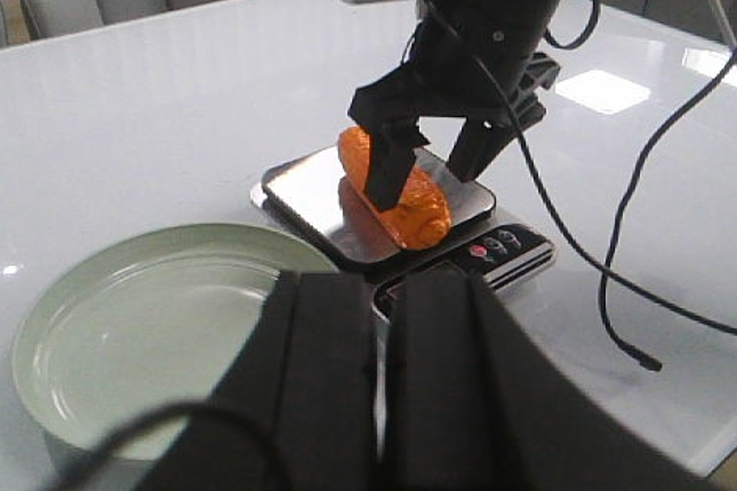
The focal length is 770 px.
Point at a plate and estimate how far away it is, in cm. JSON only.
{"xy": [140, 330], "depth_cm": 48.0}
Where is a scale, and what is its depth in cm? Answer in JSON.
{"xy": [310, 197], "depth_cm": 56.2}
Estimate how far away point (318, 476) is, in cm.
7.3
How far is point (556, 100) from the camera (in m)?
0.794
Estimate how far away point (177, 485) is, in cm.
6.7
